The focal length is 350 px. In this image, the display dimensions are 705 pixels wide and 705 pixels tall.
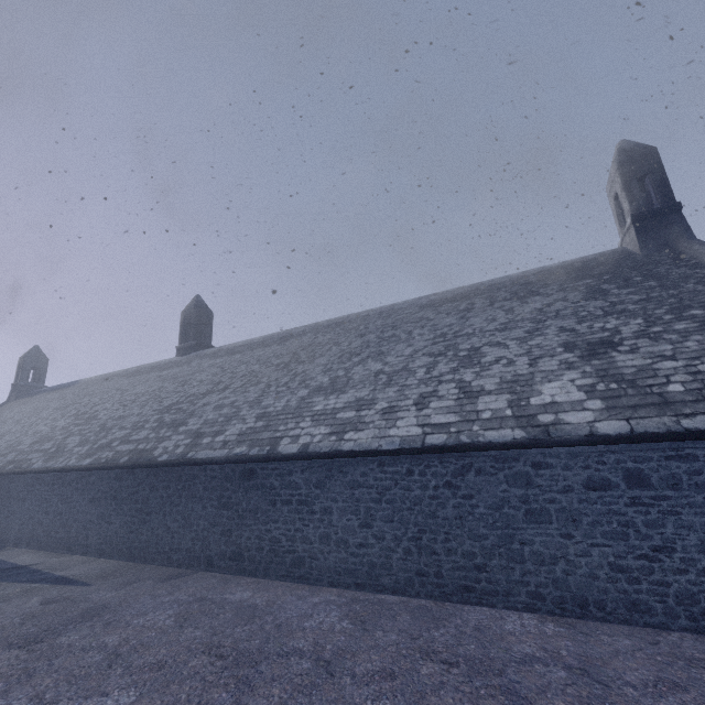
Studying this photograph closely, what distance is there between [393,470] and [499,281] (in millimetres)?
9395

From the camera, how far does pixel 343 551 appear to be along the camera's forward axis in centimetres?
779

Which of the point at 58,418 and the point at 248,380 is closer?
the point at 248,380

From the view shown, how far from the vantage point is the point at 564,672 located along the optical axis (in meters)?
4.46

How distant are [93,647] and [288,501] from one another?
13.5 feet

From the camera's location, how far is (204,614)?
22.2 feet

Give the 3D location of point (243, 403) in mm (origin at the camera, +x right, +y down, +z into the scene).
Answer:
(-3768, 1779, 12242)

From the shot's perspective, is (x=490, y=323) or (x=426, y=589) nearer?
(x=426, y=589)

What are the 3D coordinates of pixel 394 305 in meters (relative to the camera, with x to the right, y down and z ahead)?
(1.88, -2.08, 15.66)

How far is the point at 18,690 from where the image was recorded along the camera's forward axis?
4750 mm

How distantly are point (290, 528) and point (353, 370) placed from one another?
4919 mm

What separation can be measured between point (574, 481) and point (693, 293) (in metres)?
6.14

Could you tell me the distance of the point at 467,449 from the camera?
22.8 feet

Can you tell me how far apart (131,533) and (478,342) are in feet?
39.6

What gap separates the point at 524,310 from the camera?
35.4 feet

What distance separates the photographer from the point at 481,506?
22.2 ft

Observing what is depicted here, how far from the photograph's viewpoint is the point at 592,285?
10.6 metres

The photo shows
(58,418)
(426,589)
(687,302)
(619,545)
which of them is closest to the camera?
(619,545)

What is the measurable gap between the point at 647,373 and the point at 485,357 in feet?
11.0

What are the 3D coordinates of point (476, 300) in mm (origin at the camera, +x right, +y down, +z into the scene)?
(4537, -1916, 12906)

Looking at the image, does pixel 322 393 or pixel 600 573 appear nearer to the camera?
pixel 600 573

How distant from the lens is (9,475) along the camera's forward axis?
15.1m

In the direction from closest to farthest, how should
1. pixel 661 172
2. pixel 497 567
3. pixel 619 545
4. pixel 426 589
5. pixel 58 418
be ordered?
pixel 619 545 → pixel 497 567 → pixel 426 589 → pixel 661 172 → pixel 58 418
